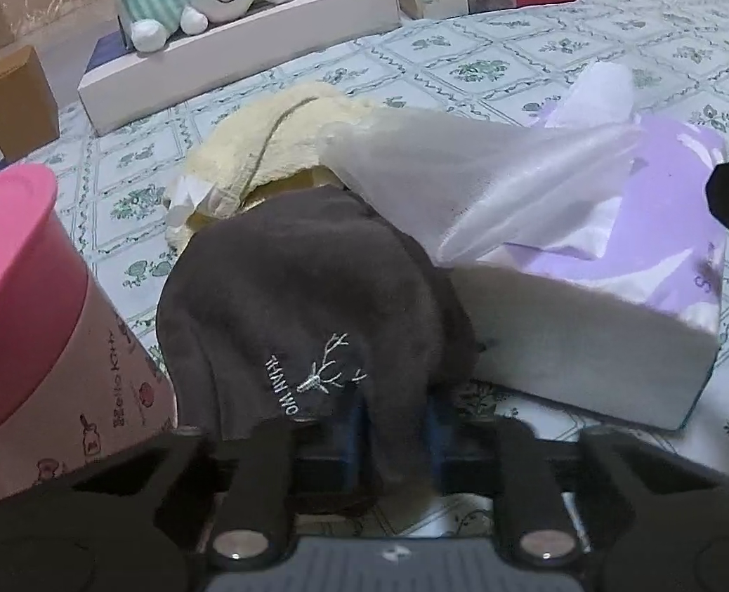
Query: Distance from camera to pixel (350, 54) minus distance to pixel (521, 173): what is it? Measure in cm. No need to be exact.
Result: Approximately 32 cm.
